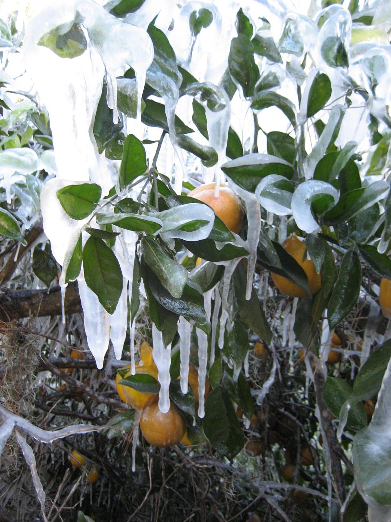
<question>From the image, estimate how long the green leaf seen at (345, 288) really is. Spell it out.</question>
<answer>three inches</answer>
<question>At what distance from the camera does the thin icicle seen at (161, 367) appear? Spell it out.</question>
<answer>thirty-two inches</answer>
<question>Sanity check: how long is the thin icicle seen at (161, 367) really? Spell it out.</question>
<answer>four inches</answer>
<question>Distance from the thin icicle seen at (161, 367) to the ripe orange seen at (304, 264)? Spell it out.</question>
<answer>eight inches</answer>
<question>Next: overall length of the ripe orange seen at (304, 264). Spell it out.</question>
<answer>three inches</answer>
